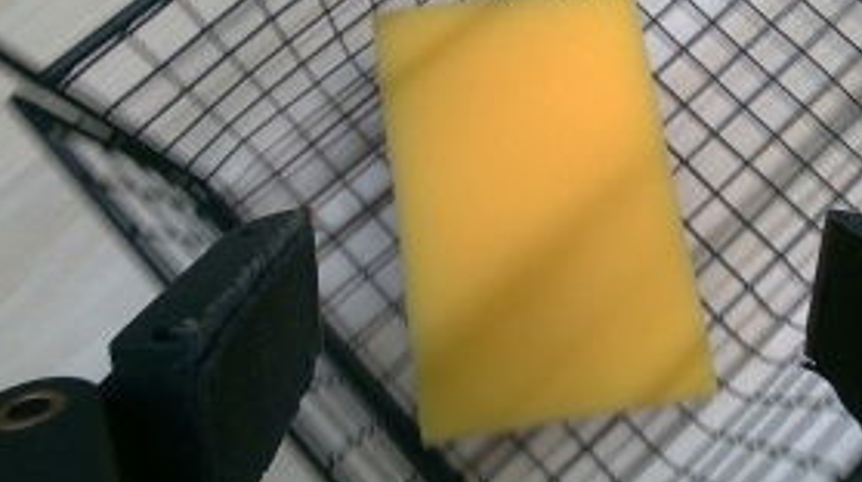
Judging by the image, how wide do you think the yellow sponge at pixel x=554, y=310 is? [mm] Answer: About 65 millimetres.
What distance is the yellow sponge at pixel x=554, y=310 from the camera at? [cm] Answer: About 15 centimetres.
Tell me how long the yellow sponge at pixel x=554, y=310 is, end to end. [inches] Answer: About 4 inches.
